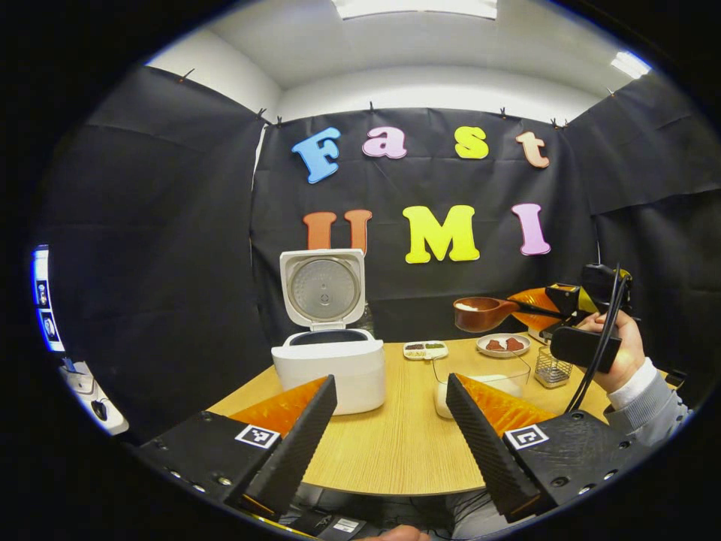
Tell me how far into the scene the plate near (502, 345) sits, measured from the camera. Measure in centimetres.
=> 65.9cm.
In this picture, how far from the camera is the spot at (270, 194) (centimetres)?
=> 107.8cm.
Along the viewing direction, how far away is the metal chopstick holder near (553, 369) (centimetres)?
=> 38.6cm.
